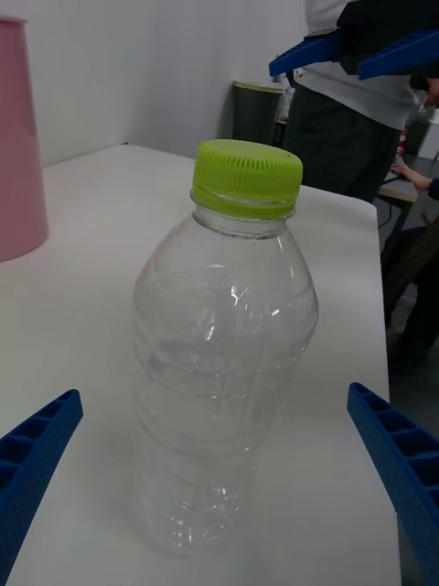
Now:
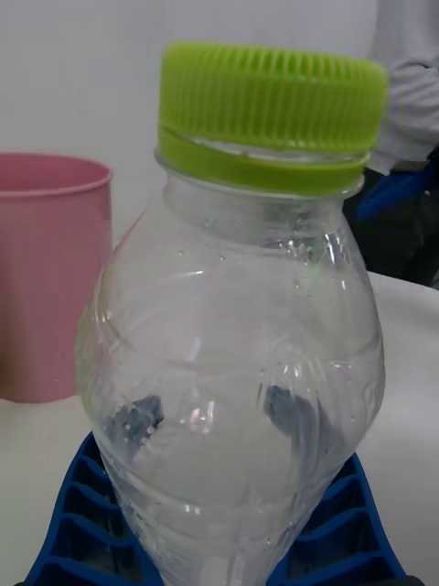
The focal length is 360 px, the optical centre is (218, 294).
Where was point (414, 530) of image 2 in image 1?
[314, 348]
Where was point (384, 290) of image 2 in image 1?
[317, 199]
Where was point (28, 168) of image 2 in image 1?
out of view
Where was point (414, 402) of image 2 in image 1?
[330, 272]
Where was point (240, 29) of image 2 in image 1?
out of view
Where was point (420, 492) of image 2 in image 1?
[323, 326]
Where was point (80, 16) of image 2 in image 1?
out of view
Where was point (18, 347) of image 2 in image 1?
out of view
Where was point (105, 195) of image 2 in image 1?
[19, 38]
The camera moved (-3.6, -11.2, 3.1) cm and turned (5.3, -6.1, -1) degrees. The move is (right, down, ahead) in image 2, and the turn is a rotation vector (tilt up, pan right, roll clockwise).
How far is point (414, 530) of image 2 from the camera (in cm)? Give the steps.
Match in image 1: (314, 348)
Lens distortion: small
With the camera's turn undone = (314, 348) rotated by (-5.3, 6.1, 1) degrees = (357, 387)
Parallax in y = 387 - 530 = -143 px
Pixels from centre = 387 - 294 = 93 px
Depth = (focal length * move down - pixels from centre * move ahead) / parallax = (360 * (-11.2) - 93 * 3.1) / (-143) = (-4032 - 288.3) / (-143) = -4320.3 / (-143) = 30.2 cm
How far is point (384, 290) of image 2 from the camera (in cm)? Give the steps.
Match in image 1: (317, 199)
Lens distortion: small
With the camera's turn undone = (317, 199) rotated by (-5.3, 6.1, 1) degrees = (359, 233)
Parallax in y = 233 - 290 = -57 px
Pixels from centre = 233 - 294 = -61 px
Depth = (focal length * move down - pixels from centre * move ahead) / parallax = (360 * (-11.2) - (-61) * 3.1) / (-57) = (-4032 - (-189.1)) / (-57) = -3842.9 / (-57) = 67.4 cm
